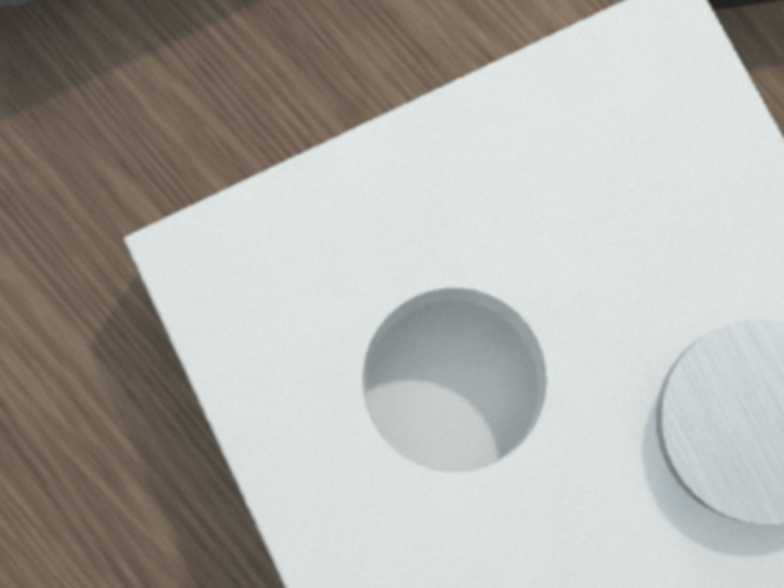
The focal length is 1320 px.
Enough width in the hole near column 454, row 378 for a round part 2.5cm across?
yes
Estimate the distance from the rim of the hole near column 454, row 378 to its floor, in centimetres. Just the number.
2.0
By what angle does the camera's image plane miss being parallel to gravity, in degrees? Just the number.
82
